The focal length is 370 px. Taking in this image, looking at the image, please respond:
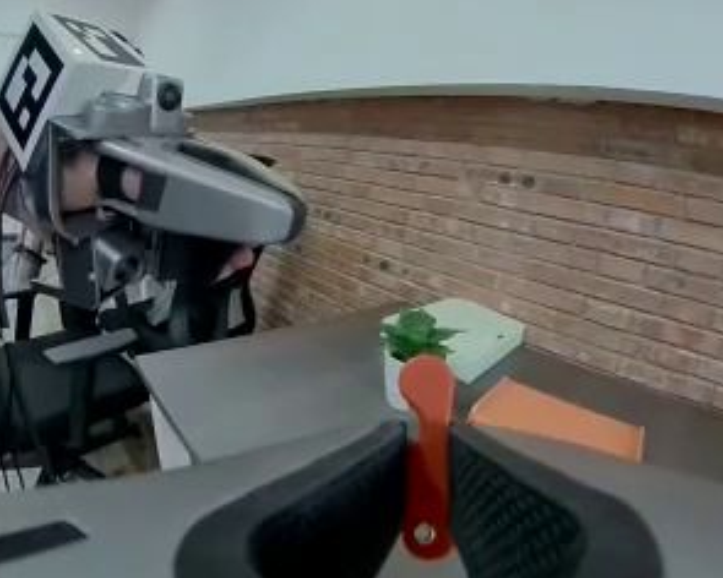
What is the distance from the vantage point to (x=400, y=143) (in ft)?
3.93

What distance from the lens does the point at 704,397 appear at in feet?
2.13

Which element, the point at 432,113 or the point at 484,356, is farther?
the point at 432,113

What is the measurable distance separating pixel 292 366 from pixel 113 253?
574 millimetres

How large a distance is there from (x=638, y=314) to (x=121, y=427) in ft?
5.96

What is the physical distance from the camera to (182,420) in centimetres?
54.7

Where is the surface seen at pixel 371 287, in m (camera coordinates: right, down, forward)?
(0.035, -0.003, 1.364)

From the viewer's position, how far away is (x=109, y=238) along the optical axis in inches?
8.25

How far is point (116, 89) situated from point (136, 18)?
476.8 centimetres

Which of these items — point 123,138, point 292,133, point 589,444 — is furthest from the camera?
point 292,133

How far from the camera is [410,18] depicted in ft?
3.12

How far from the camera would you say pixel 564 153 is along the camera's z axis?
32.46 inches

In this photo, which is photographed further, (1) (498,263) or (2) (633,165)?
(1) (498,263)

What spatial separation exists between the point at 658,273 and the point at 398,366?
65.9 cm

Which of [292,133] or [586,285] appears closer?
[586,285]

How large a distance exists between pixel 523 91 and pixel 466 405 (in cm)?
77.4

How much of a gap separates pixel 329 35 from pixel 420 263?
93.3cm

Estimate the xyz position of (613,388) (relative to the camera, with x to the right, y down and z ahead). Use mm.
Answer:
(589, 255, 754)

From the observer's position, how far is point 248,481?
0.245 ft

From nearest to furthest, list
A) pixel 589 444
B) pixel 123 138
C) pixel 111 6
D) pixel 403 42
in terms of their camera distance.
1. pixel 123 138
2. pixel 589 444
3. pixel 403 42
4. pixel 111 6

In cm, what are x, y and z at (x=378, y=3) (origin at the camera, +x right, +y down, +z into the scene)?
(3.0, -95.8, 102.8)

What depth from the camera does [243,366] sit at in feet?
2.39

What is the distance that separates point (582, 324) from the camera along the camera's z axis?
0.85 m
